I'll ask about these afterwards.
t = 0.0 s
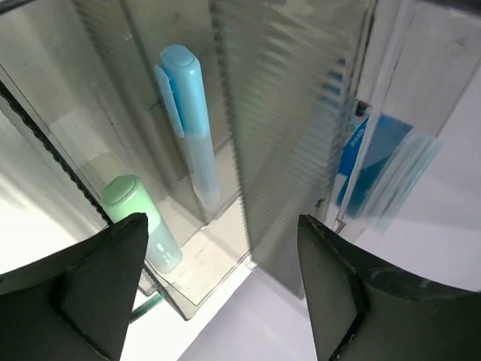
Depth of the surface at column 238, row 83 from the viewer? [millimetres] 131 millimeters.
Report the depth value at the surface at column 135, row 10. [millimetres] 207 millimeters.
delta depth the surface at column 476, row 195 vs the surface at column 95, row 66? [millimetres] 199 millimeters.
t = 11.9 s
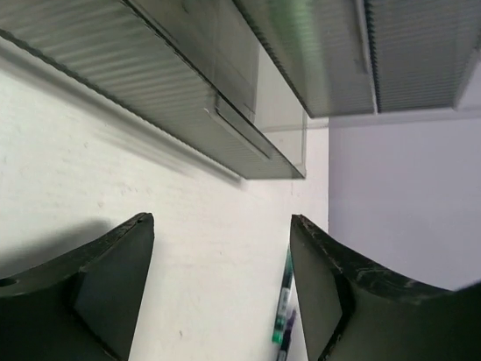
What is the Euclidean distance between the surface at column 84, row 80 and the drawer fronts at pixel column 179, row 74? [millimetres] 43 millimeters.
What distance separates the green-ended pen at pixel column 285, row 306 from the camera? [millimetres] 387 millimeters.
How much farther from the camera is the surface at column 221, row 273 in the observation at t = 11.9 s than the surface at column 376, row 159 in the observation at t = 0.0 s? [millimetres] 77 millimeters.
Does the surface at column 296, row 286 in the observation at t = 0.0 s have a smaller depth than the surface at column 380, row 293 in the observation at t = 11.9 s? No.
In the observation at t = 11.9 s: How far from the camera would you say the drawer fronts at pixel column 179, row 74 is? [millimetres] 130 millimeters.
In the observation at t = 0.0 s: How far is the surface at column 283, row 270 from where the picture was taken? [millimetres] 235 millimeters.
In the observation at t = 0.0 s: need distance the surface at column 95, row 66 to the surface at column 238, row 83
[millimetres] 121 millimeters.
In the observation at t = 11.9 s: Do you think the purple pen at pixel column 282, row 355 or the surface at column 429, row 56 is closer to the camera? The surface at column 429, row 56.
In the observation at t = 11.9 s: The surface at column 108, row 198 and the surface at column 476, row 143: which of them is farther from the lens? The surface at column 476, row 143.
